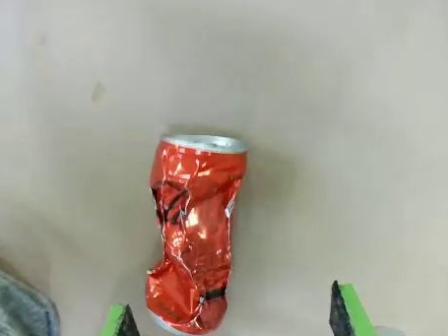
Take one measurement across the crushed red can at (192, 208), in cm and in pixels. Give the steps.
Real span: about 12.1 cm
Edges: (176, 331), (202, 135)
Span in pixels = sqrt((202 - 176)^2 + (331 - 135)^2) = 198 px
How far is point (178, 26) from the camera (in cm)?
20.3
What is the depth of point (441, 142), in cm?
21.5
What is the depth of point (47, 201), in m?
0.24
